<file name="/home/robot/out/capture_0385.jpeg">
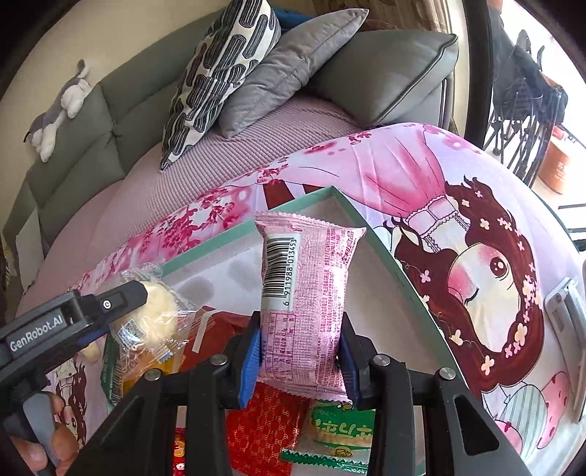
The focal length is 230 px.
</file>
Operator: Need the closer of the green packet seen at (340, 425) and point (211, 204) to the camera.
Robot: the green packet seen at (340, 425)
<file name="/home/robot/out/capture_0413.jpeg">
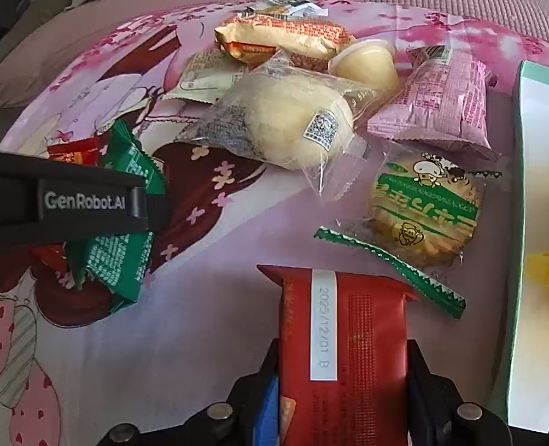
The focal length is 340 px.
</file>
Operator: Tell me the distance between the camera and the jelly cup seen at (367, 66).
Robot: 18.2 cm
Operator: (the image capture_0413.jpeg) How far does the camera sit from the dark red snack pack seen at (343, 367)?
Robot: 9.1 cm
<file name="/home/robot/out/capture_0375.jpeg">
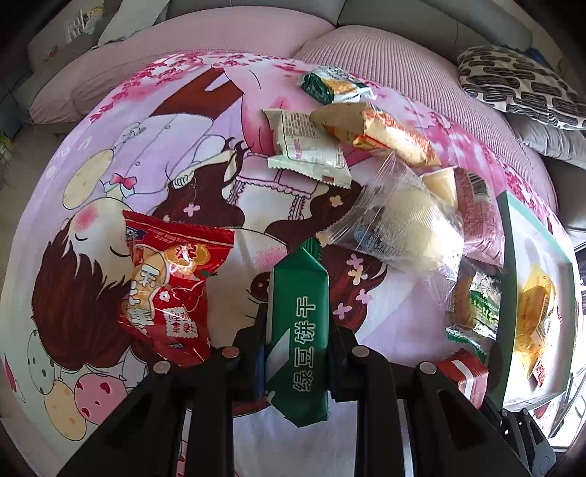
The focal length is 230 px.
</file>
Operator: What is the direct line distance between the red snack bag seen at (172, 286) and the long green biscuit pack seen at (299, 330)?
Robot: 6.3 cm
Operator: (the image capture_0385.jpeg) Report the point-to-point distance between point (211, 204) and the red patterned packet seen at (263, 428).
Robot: 26.2 cm
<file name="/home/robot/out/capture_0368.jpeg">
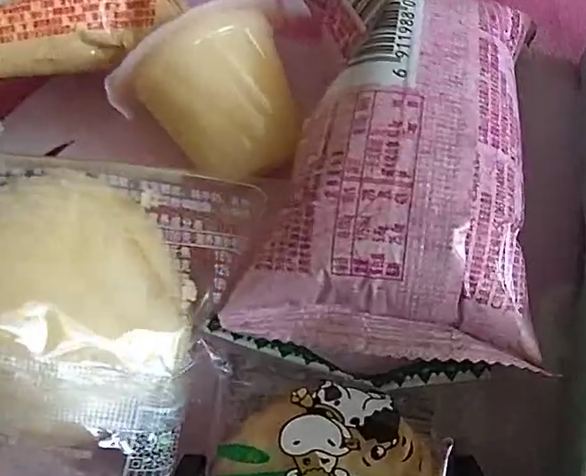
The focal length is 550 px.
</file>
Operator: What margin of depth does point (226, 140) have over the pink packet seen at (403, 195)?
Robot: 2.8 cm
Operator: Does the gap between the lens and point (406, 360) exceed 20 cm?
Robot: no
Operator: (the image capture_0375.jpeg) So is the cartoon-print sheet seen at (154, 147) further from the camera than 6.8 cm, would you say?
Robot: yes
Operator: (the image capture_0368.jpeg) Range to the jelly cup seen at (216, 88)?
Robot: 12.1 cm
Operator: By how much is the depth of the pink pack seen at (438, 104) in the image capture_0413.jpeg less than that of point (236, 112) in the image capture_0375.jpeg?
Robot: 2.8 cm
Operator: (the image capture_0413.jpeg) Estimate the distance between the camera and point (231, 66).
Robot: 23.3 cm
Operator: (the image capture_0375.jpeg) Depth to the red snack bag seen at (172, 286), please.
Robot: 9.7 cm
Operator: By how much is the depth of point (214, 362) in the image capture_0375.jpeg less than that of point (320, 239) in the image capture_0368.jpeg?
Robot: 2.6 cm
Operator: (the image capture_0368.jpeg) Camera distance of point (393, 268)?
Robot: 9.4 cm
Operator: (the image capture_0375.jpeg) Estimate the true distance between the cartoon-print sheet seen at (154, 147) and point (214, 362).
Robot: 17.4 cm
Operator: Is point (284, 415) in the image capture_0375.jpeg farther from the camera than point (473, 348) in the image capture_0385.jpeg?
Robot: no
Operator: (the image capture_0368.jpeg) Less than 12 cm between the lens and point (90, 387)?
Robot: yes
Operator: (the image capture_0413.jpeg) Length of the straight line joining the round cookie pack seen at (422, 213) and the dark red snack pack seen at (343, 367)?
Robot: 7.0 cm
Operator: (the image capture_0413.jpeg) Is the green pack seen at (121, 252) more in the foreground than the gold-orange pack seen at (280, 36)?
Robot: yes
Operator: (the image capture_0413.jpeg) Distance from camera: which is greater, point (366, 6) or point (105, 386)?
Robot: point (366, 6)
